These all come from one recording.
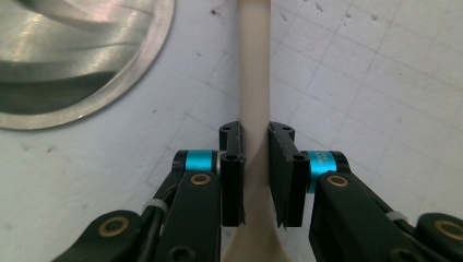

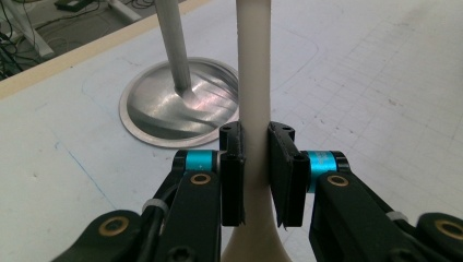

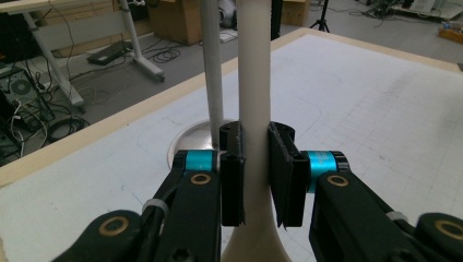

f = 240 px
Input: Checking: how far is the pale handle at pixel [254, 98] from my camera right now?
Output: 3.6 inches
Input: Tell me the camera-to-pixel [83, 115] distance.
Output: 59.2 inches
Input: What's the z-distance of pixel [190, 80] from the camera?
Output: 22.0 inches
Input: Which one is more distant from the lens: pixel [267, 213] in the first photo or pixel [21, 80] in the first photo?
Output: Pixel [21, 80] in the first photo
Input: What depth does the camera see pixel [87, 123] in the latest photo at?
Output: 56.3 inches
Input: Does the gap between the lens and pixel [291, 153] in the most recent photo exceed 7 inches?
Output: No
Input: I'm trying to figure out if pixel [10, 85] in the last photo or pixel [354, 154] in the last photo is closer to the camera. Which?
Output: Pixel [354, 154] in the last photo
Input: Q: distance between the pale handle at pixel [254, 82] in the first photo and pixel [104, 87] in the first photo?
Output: 3.3 inches
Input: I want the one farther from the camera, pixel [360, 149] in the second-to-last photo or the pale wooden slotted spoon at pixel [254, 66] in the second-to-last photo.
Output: Pixel [360, 149] in the second-to-last photo
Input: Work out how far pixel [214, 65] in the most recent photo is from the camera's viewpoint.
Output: 10.1 inches
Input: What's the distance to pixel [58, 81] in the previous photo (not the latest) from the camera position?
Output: 11.8 inches
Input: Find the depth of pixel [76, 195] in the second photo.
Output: 8.1 inches
